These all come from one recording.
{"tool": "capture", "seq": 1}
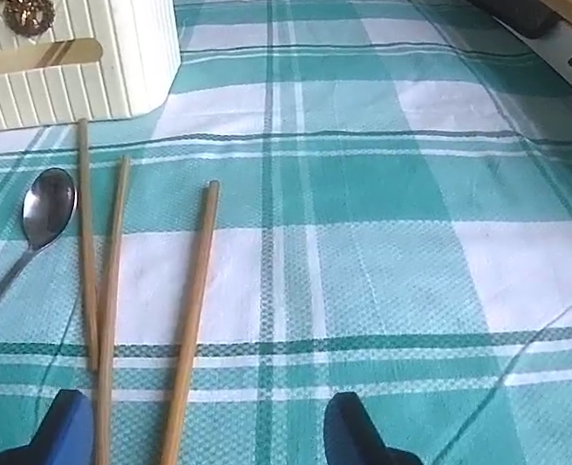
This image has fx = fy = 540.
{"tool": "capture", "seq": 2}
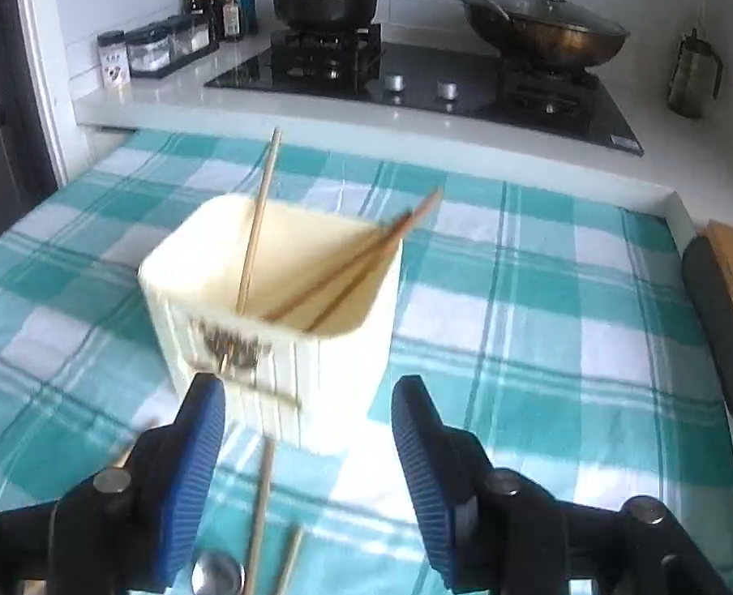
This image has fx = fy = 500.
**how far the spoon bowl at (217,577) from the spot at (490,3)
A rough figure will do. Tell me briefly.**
Looks like 76 centimetres.

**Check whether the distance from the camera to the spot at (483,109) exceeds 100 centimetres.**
no

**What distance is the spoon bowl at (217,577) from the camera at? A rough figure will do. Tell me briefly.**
Maybe 27 centimetres.

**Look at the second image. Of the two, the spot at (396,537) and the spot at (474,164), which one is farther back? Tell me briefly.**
The spot at (474,164) sits farther back.

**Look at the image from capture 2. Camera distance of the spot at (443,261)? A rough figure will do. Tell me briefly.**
Close to 55 centimetres.

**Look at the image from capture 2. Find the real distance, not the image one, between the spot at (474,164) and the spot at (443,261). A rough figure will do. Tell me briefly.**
It comes to 20 centimetres.

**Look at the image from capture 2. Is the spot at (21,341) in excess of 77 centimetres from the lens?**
no

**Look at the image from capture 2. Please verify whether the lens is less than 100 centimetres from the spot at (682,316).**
yes

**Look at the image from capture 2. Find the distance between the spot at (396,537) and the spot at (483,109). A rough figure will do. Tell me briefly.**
Just about 65 centimetres.

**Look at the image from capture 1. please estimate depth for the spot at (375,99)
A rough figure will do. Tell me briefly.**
The spot at (375,99) sits about 39 centimetres away.

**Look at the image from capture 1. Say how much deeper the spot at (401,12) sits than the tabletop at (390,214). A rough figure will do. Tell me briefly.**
Approximately 29 centimetres.

